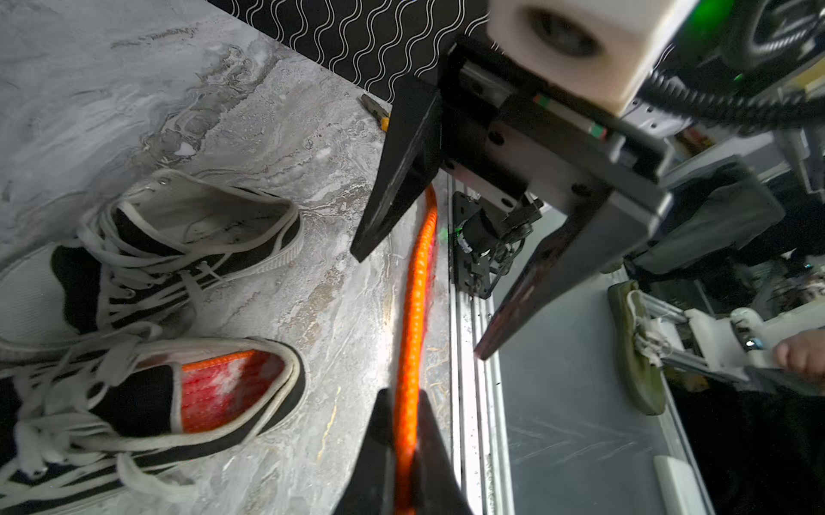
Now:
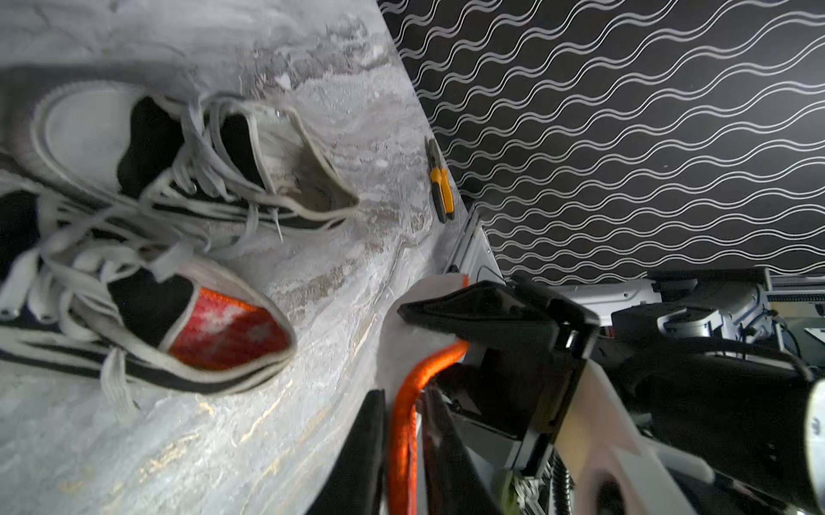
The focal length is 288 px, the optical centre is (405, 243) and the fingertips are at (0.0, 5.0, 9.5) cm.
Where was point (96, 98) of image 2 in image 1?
[15, 277]
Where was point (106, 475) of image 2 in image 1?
out of view
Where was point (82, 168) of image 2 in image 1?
[37, 335]
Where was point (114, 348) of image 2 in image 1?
[118, 455]
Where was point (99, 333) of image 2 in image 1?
[100, 450]
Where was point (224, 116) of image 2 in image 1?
[112, 219]
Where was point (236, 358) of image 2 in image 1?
[254, 400]
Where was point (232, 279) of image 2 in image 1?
[196, 343]
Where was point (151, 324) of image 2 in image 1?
[161, 417]
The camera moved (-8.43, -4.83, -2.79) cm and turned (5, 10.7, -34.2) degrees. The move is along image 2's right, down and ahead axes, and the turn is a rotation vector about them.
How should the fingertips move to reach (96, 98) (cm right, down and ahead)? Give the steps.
Same point in image 1: (15, 277)
Lens distortion: small
Corrected for the turn = (15, 277) rotated by (-5, -10.7, 34.2) degrees = (-111, 0)
Disparity in x = -111 - 96 = -207 px
Pixels from centre = -111 - 405 = -516 px
Depth = (focal length × move right - pixels from centre × move ahead) / disparity = (288 × (-8.43) - (-516) × (-2.79)) / (-207) = (-2427.84 - 1439.64) / (-207) = -3867.48 / (-207) = 18.7 cm
Right of the camera ≈ -20.1 cm
Down from the camera ≈ -8.8 cm
Offset = (right, down, depth) - fingertips = (-20.1, -8.8, 18.7) - (0.0, 5.0, 9.5) = (-20.1, -13.8, 9.2) cm
Is that point where the fingertips would close? no
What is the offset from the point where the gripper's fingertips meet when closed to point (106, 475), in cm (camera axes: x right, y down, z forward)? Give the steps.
Same point in image 1: out of view, so can't triangulate
Depth by eye ≈ 20.0 cm
Right of the camera ≈ -20.7 cm
Down from the camera ≈ 15.1 cm
Offset = (right, down, depth) - fingertips = (-20.7, 15.1, 20.0) - (0.0, 5.0, 9.5) = (-20.7, 10.1, 10.5) cm
Is that point where the fingertips would close? no
